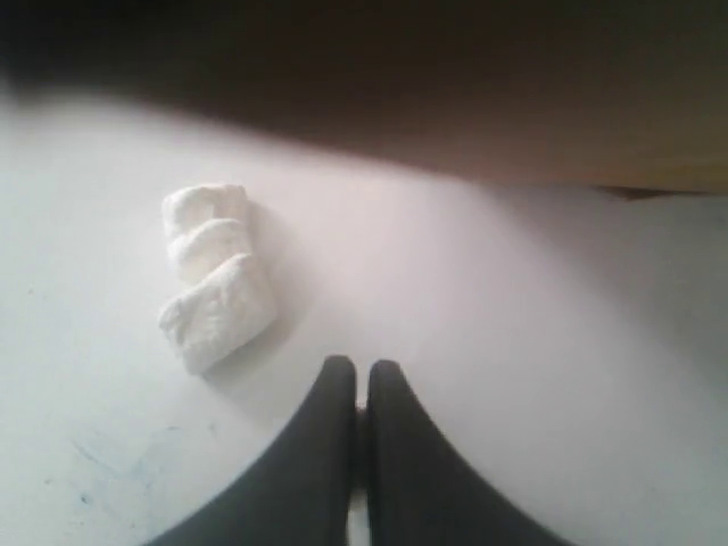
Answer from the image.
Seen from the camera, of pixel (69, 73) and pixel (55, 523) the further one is pixel (69, 73).
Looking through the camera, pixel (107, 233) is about 157 millimeters away.
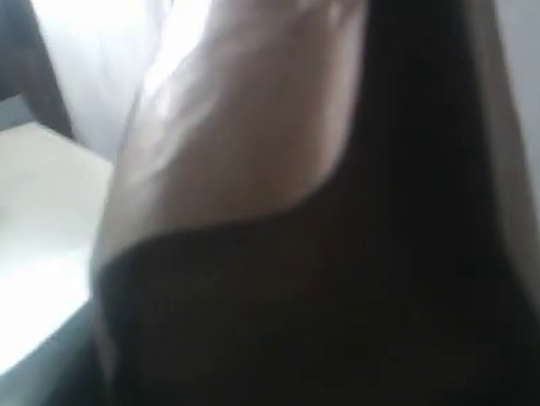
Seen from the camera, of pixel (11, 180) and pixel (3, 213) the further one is pixel (11, 180).
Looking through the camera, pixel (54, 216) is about 1411 millimeters away.
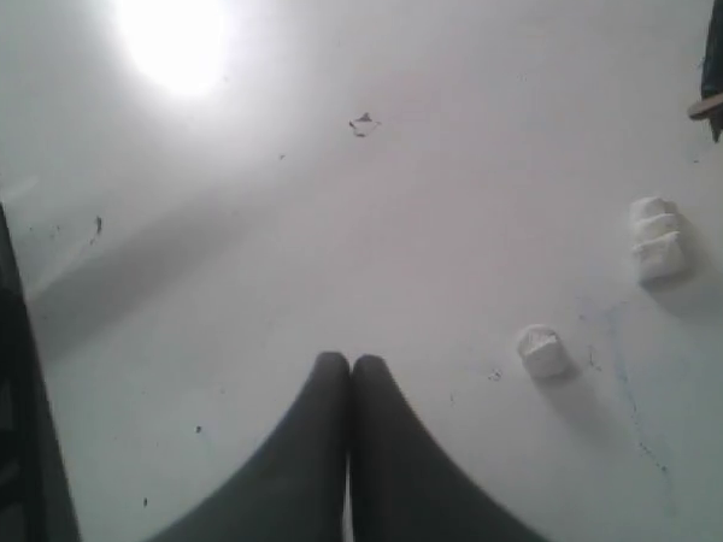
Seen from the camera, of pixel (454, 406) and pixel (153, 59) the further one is pixel (153, 59).
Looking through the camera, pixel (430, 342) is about 328 millimeters away.
